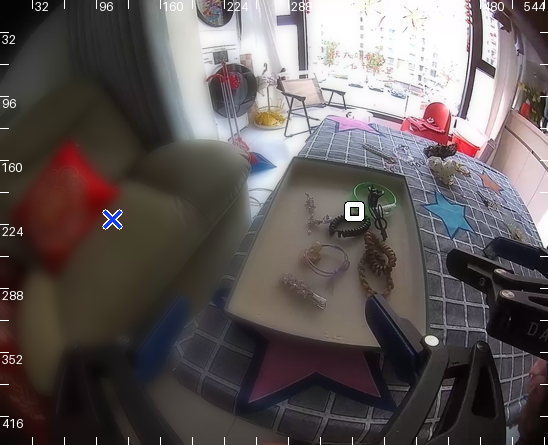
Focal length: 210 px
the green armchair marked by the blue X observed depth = 47.5 centimeters
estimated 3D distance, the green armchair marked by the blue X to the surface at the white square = 61.1 centimeters
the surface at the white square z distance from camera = 30.8 centimeters
